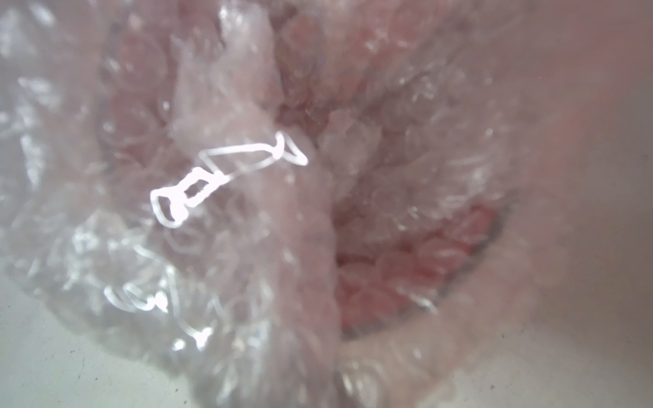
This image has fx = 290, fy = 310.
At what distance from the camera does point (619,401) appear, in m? Maybe 0.144 m.
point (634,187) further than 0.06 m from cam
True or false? True
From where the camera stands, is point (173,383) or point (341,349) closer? Point (341,349) is closest.
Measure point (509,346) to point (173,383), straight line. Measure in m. roughly 0.177 m
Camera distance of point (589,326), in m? Its depth is about 0.144 m.
